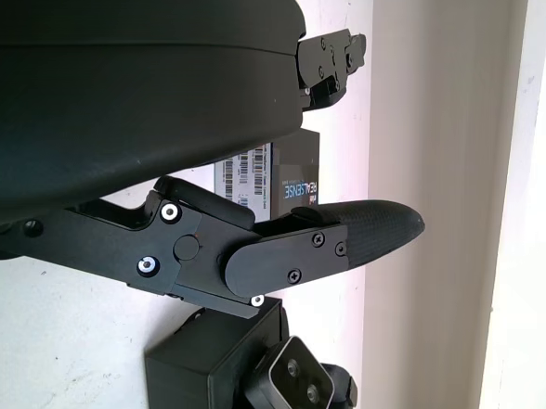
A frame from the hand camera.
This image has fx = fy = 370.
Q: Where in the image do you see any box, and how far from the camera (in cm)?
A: (214,373), 11 centimetres
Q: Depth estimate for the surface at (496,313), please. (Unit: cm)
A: roughly 31 centimetres
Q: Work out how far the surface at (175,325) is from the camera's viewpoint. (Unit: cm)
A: roughly 13 centimetres
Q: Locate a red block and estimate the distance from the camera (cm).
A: I don't see the red block anywhere in the frame.
